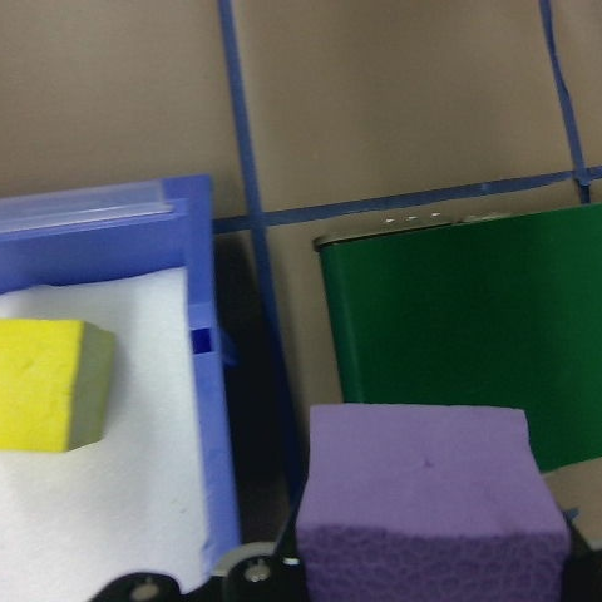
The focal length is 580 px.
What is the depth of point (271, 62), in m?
0.413
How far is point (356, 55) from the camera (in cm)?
42.4
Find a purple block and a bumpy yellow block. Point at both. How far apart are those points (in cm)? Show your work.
Purple block: pixel (429, 507), depth ≈ 11.9 cm
Bumpy yellow block: pixel (39, 373), depth ≈ 27.2 cm
Gap in the image plane ≈ 16.9 cm
Depth gap = 27.2 - 11.9 = 15.3 cm
Distance = √(gap in the image plane² + depth gap²) = √(16.9² + 15.3²) = 22.8 cm
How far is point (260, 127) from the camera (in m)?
0.405
